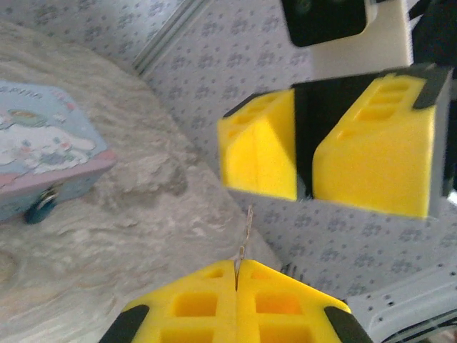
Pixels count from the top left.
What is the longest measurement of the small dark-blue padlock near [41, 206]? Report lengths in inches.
2
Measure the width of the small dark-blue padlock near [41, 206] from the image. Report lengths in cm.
2
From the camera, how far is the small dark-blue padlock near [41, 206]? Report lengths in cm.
29
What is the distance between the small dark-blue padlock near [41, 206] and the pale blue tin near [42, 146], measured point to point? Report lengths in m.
0.06
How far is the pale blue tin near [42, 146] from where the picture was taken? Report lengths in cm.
29
